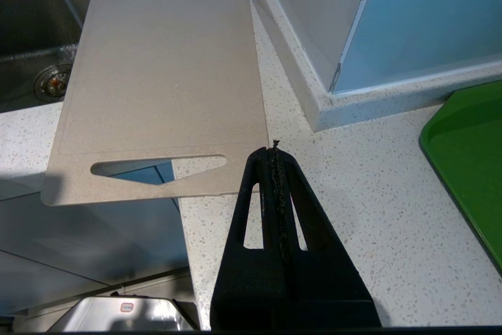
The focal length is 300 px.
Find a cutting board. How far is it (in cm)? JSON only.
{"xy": [163, 103], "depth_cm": 37.9}
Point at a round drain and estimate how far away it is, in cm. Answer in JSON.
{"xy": [49, 86], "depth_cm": 67.9}
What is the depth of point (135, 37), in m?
0.443
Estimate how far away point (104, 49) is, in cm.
43.3
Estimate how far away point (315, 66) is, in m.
0.335
